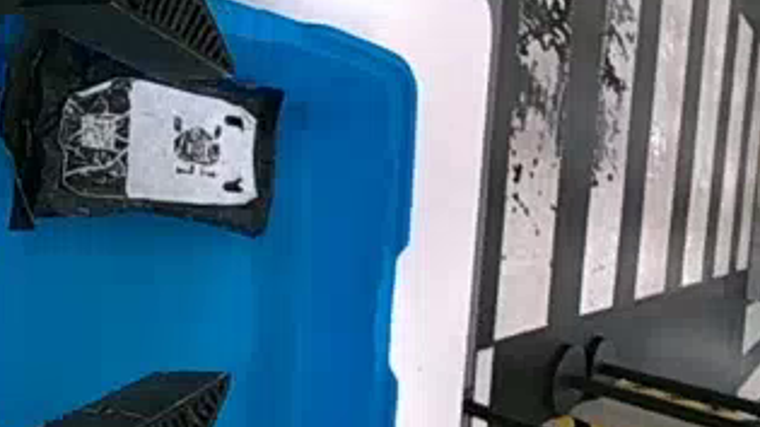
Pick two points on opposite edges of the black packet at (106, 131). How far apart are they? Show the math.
Actual size ≈ 13.0 cm
Opposite edges: (3, 129), (275, 135)
Apparent size = sqrt((275 - 3)^2 + (135 - 129)^2) = 272 px
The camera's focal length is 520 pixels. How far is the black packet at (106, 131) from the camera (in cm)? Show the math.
Depth = focal length * actual size / apparent size = 520 * 13.0 / 272 = 24.9 cm
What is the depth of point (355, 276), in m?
0.34
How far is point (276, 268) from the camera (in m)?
0.35
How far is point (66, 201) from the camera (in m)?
0.22
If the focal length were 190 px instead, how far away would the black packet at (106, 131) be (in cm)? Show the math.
Depth = focal length * actual size / apparent size = 190 * 13.0 / 272 = 9.1 cm
